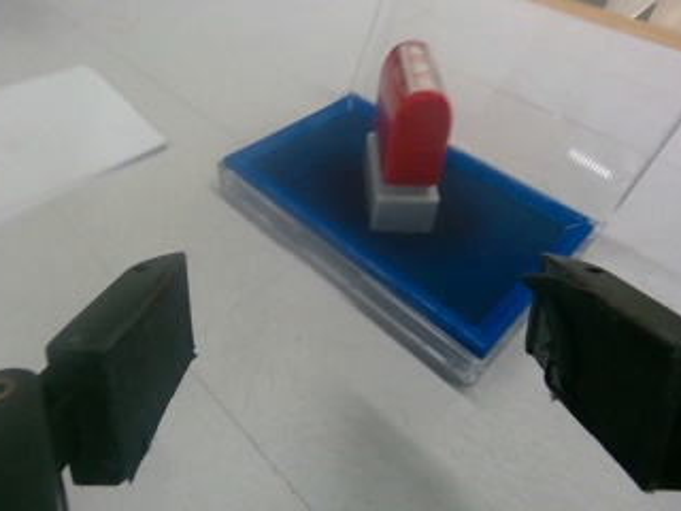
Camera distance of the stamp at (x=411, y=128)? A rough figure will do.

around 155 millimetres

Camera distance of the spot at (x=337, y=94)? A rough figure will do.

around 273 millimetres

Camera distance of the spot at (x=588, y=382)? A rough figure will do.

around 81 millimetres

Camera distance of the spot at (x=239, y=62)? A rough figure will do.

around 292 millimetres

